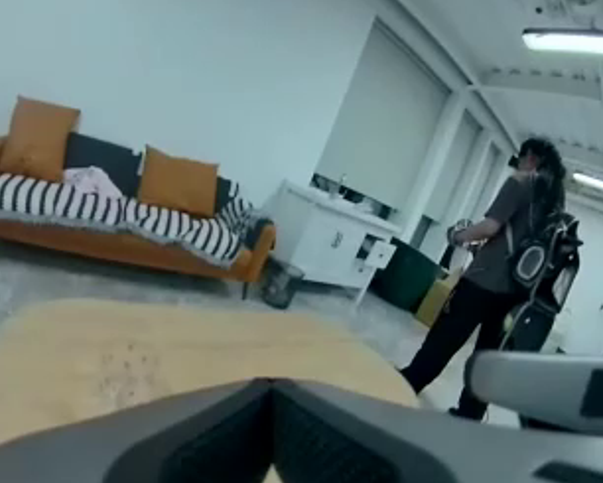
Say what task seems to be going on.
Unclear; perhaps someone wearing a backpack is operating a handheld device

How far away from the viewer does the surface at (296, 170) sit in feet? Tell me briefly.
7.9 ft or so.

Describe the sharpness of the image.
Slightly blurry and low resolution

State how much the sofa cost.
Can't tell from the photo

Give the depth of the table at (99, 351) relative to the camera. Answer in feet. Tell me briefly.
1.5 ft from the camera.

